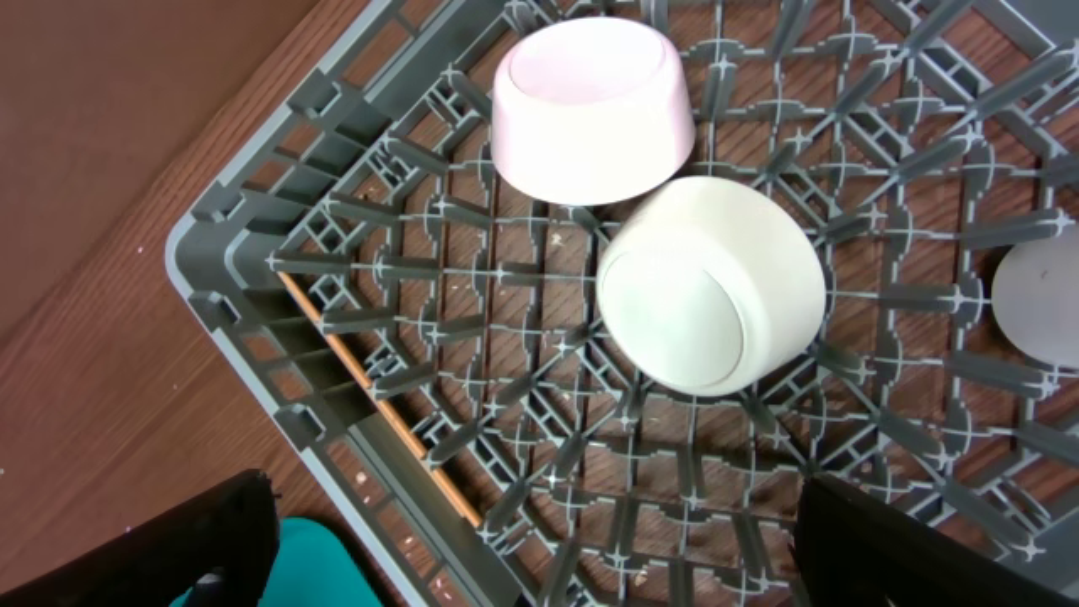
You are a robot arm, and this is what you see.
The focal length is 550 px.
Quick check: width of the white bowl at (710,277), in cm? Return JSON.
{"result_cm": 10.8}
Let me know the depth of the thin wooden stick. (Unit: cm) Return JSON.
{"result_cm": 38.5}
